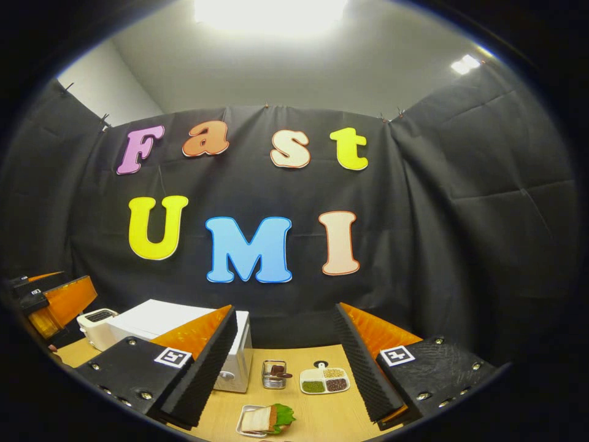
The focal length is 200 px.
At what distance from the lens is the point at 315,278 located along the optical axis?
0.763 meters

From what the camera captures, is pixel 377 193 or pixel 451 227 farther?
pixel 377 193

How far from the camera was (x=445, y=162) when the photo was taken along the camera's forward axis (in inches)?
24.83

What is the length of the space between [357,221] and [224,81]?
6.454ft

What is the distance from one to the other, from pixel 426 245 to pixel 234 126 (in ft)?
3.556

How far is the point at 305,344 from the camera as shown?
2.246 ft

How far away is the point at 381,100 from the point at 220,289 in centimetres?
257.9

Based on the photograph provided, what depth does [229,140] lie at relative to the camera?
82.0 cm

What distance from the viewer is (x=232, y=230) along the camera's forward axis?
29.48 inches

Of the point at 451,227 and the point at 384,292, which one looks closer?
the point at 451,227

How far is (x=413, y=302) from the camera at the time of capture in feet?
2.236

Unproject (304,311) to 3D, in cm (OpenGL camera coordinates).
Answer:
(4.5, -41.9, -72.4)

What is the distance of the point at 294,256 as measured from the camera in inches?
30.27

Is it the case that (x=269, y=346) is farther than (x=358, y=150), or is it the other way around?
(x=358, y=150)

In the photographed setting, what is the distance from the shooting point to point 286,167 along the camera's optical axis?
0.846 m

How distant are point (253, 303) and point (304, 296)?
21.0 cm

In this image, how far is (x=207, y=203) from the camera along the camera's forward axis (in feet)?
2.457

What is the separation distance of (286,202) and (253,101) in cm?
175.3

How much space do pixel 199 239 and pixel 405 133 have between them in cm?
118.9

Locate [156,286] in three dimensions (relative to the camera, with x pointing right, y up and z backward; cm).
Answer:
(-58.4, -31.6, -63.5)

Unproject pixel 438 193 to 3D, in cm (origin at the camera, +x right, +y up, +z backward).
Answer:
(61.6, 13.8, -66.7)
